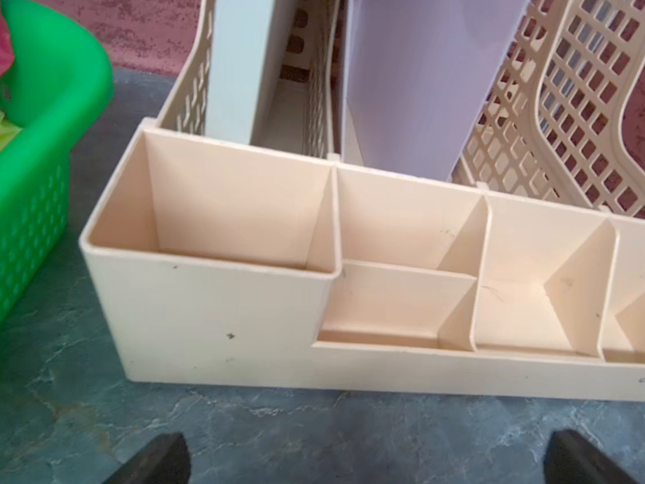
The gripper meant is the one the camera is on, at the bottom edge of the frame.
<question>How big is the sideways gap from the hand to the tall beige lattice file rack at (426, 251), and which way? Tell me briefly.</question>
<answer>Something like 0.036 m right.</answer>
<question>Estimate the camera's range to the tall beige lattice file rack at (426, 251). Tell me briefly.</question>
<answer>0.221 m or so.</answer>
